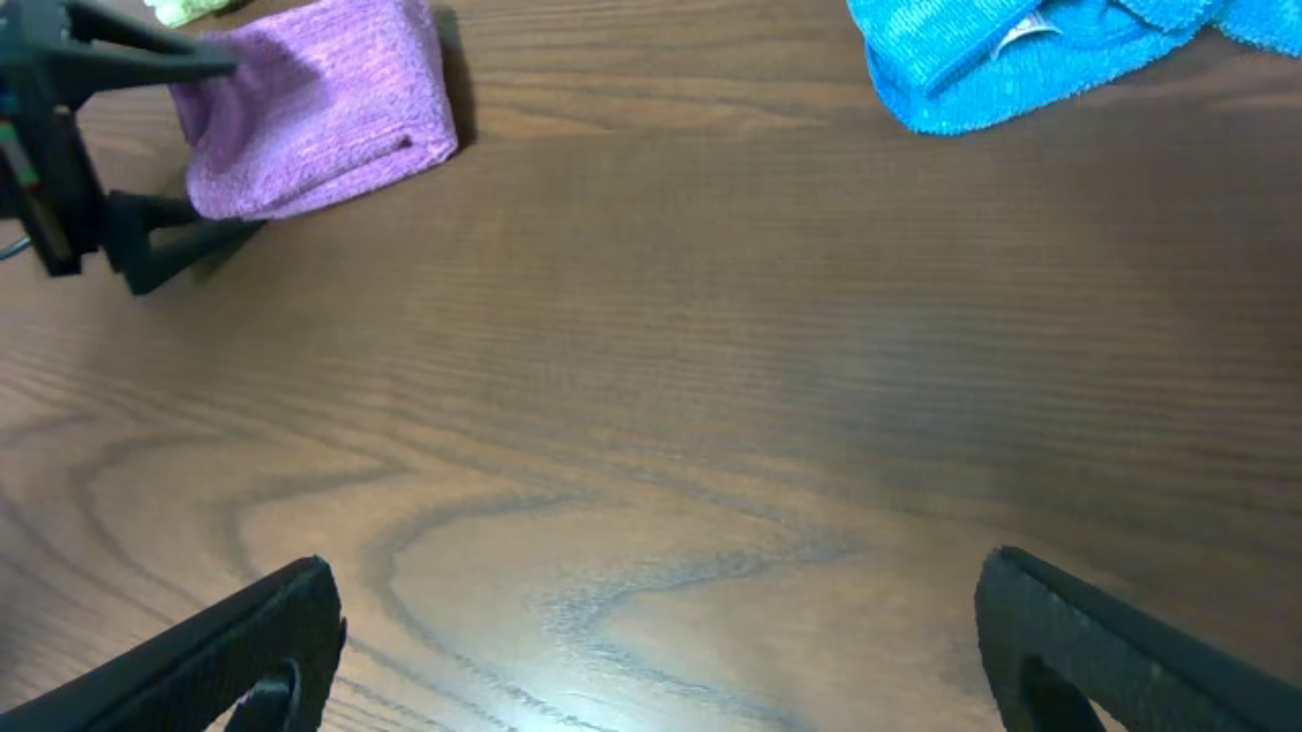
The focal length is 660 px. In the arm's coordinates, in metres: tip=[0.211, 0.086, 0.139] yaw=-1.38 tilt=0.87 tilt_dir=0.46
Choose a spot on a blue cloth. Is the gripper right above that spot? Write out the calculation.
Blue cloth: at (957, 80)
Spot straight below the gripper: (775, 628)
Offset right in the picture ~ 0.089 m
Offset up in the picture ~ 0.203 m
Picture right, in the arm's axes = (cos(yaw), sin(yaw)) = (cos(-1.38), sin(-1.38)) = (0.190, -0.982)
Picture up, in the arm's axes = (-sin(yaw), cos(yaw)) = (0.982, 0.190)
Move = offset right * picture right + offset up * picture up = 0.089 * (0.190, -0.982) + 0.203 * (0.982, 0.190) = (0.216, -0.049) m
New position = tip + move = (0.211, 0.086) + (0.216, -0.049) = (0.427, 0.037) m
Length of the move = sqrt(0.216**2 + (-0.049)**2) = 0.221 m
Lined up (within 0.02 m)? 0.221 >= 0.02, so no
